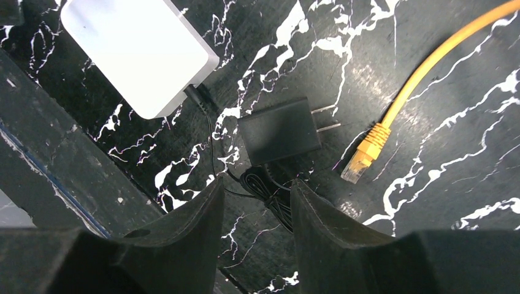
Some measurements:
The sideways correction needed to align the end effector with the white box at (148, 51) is 6.8 cm left.
